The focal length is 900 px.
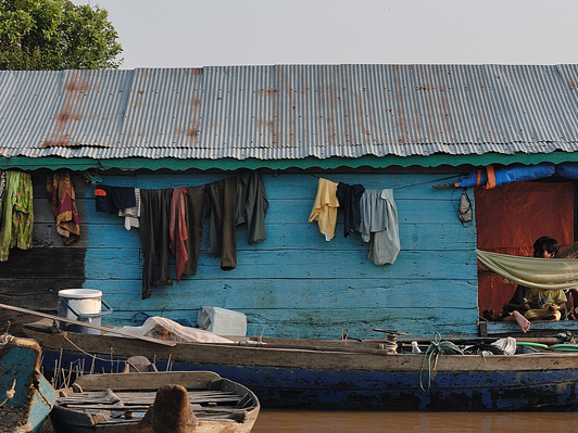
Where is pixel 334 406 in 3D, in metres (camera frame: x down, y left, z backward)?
(1.94, -0.46, -9.13)

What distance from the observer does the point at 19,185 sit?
33.6ft

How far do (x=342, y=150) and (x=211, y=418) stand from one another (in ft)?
15.1

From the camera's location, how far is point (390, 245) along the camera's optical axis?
10382 millimetres

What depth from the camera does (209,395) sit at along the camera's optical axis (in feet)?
24.8

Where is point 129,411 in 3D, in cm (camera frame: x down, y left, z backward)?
(146, 119, -661)

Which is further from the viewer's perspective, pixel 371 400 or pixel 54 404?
pixel 371 400

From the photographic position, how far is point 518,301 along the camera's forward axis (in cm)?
1109

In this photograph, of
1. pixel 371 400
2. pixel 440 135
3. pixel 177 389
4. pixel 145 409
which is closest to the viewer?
pixel 177 389

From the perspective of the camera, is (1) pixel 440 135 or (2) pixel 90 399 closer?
(2) pixel 90 399

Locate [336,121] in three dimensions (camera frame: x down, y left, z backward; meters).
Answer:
(-1.18, -0.58, -11.13)

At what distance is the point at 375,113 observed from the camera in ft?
37.0

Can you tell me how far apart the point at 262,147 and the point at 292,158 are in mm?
446

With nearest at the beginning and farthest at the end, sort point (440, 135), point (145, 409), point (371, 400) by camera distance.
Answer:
point (145, 409)
point (371, 400)
point (440, 135)

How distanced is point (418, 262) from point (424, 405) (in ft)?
6.46

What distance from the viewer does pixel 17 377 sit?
237 inches

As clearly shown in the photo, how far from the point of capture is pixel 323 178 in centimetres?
1055

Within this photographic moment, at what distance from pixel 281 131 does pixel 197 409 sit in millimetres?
4722

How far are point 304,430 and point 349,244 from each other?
290cm

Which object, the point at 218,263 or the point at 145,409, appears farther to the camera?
the point at 218,263

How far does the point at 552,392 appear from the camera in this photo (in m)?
9.17

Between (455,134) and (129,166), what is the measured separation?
12.7 ft

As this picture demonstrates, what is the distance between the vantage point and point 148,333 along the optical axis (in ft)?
30.4
